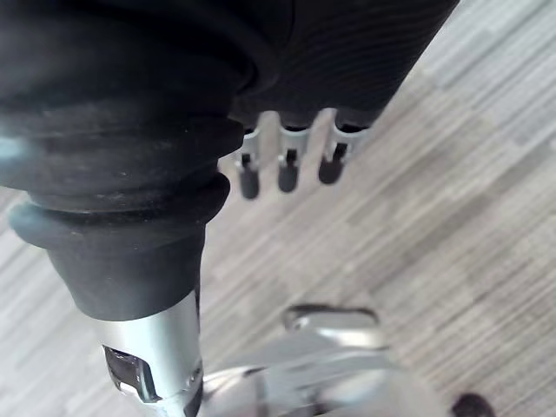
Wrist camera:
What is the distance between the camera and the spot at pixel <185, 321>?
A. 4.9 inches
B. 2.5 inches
A

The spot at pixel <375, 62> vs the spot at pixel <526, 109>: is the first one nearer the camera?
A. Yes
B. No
A

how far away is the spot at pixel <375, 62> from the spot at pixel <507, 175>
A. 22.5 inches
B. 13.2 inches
A

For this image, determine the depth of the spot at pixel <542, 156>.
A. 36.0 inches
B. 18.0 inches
B

